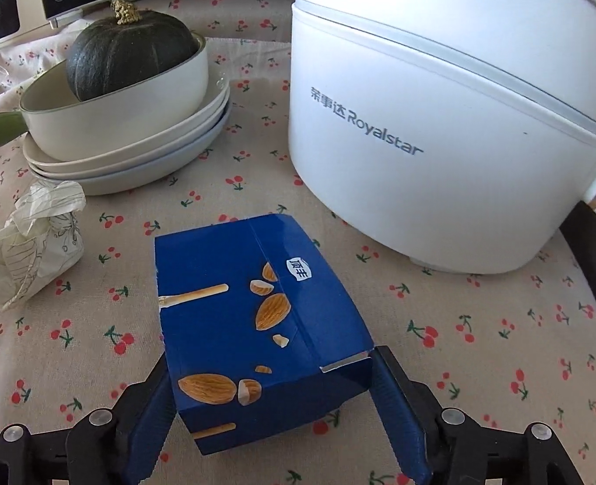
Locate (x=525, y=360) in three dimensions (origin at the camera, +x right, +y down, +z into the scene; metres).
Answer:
(0.134, 0.065, 0.137)

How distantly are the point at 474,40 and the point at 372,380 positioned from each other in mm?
126

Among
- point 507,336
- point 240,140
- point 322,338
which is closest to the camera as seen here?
point 322,338

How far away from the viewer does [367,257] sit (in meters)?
0.174

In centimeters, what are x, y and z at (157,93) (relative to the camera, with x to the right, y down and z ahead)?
(-8.2, -9.1, 16.0)

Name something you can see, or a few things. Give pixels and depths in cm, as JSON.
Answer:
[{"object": "flattened blue cardboard almond box", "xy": [251, 318], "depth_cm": 9.7}]

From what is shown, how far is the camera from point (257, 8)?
0.274 m

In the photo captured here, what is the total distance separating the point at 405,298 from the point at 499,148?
3.57 inches

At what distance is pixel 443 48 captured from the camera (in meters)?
0.091

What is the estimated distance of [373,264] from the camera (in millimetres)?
172

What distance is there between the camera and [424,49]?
0.312 ft

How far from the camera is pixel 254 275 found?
0.363 feet

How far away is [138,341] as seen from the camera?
0.419ft

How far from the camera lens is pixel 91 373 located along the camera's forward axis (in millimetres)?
113

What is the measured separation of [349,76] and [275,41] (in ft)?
0.794

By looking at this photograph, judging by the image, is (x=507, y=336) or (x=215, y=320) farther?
(x=507, y=336)

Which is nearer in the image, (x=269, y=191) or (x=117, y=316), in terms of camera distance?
(x=117, y=316)

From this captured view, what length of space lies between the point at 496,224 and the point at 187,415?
15.6cm
